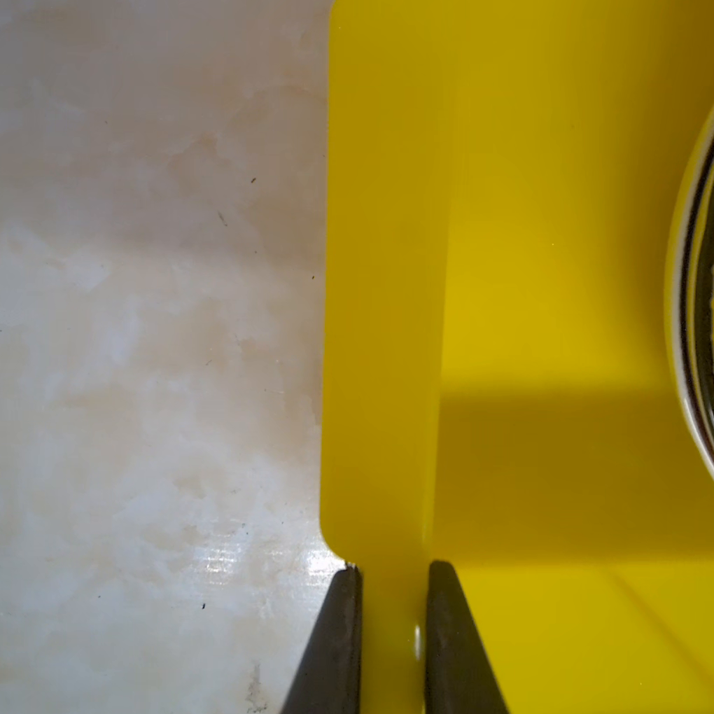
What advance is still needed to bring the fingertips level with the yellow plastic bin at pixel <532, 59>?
About 4.8 inches.

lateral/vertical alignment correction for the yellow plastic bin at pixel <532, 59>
2.0 inches right; 3.7 inches up.

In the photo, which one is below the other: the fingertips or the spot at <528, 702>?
The spot at <528, 702>.

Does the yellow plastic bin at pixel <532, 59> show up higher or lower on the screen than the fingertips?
Higher.

